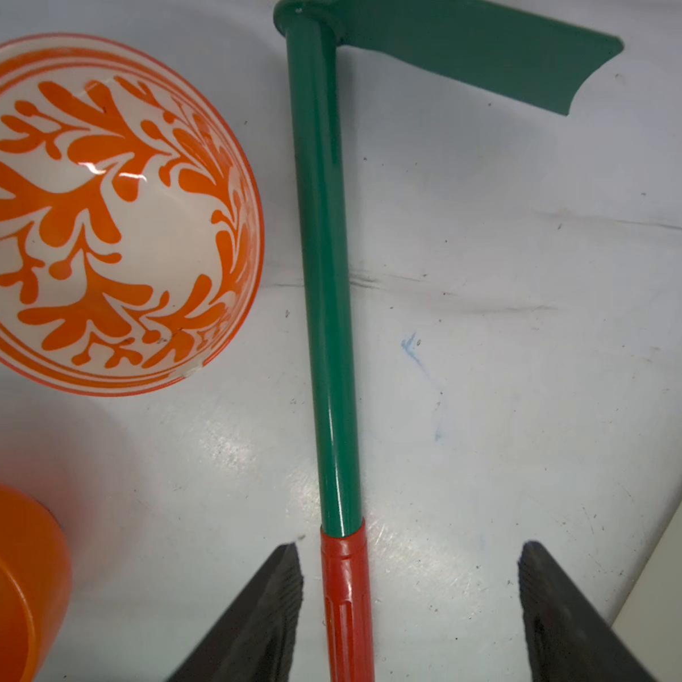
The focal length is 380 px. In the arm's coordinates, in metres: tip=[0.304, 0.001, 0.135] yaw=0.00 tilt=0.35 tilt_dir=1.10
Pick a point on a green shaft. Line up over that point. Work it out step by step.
Green shaft: at (310, 38)
Spot straight below the gripper: (360, 411)
Offset right in the image: about -0.020 m
Offset up in the image: about 0.157 m
Image right, in the arm's axes = (cos(yaw), sin(yaw)) = (cos(0.00), sin(0.00)) = (1.000, 0.000)
Image up, in the arm's axes = (-sin(yaw), cos(yaw)) = (0.000, 1.000)
Move = offset right * image right + offset up * image up = -0.020 * (1.000, 0.000) + 0.157 * (0.000, 1.000) = (-0.020, 0.157) m
New position = tip + move = (0.304, 0.001) + (-0.020, 0.157) = (0.284, 0.158) m
Distance to move = sqrt((-0.020)^2 + 0.157^2) = 0.158 m
Lined up before the move (within 0.02 m)? 0.158 >= 0.02, so no
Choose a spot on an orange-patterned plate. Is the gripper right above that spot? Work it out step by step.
Orange-patterned plate: at (86, 211)
Spot straight below the gripper: (360, 411)
Offset right in the image: about -0.114 m
Offset up in the image: about 0.091 m
Image right, in the arm's axes = (cos(yaw), sin(yaw)) = (cos(0.00), sin(0.00)) = (1.000, 0.000)
Image up, in the arm's axes = (-sin(yaw), cos(yaw)) = (0.000, 1.000)
Move = offset right * image right + offset up * image up = -0.114 * (1.000, 0.000) + 0.091 * (0.000, 1.000) = (-0.114, 0.091) m
New position = tip + move = (0.304, 0.001) + (-0.114, 0.091) = (0.190, 0.092) m
Distance to move = sqrt((-0.114)^2 + 0.091^2) = 0.146 m
Lined up (within 0.02 m)? 0.146 >= 0.02, so no
